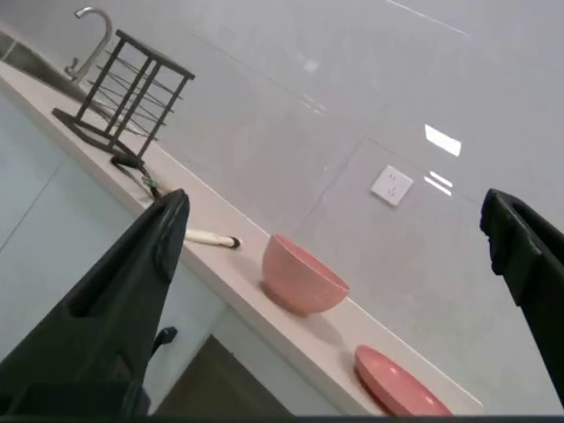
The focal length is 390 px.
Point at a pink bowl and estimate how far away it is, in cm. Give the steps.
Location: (303, 286)
Edge pixels: (263, 257), (331, 306)
Size in the image = sqrt((331 - 263)^2 + (306 - 257)^2) = 84 px
Real size ≈ 11.7 cm
Distance = focal length * real size / size in the image = 390 * 11.7 / 84 = 54.3 cm
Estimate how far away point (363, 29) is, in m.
1.138
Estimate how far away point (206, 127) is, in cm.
127.3
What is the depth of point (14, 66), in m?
0.869
